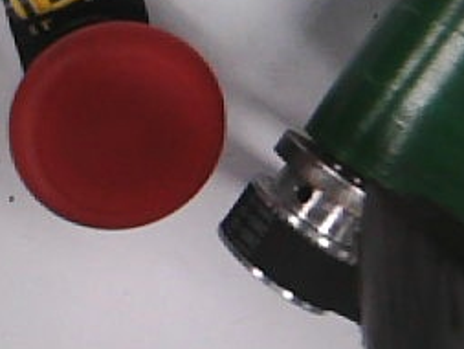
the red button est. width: 4 centimeters
